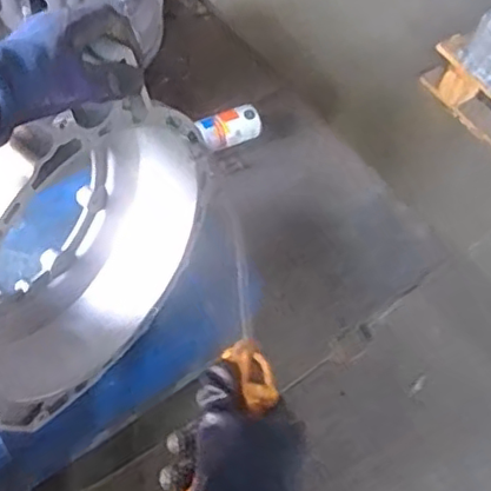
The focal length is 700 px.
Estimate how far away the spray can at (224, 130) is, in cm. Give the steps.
Edge pixels: (202, 138), (260, 117)
Physical size ≈ 10.9 cm
Size in the image = sqrt((260 - 202)^2 + (138 - 117)^2) = 62 px
Depth = focal length * physical size / size in the image = 700 * 10.9 / 62 = 123.1 cm
